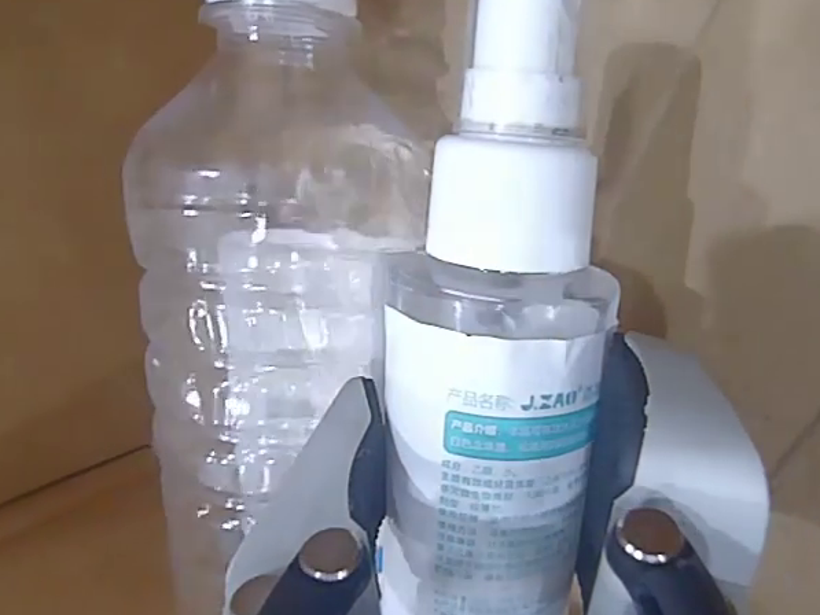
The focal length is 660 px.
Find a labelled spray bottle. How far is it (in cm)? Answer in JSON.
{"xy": [495, 321], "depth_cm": 9.7}
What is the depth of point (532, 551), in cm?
11.1
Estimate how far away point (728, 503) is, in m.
0.09
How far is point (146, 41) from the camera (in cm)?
15.3
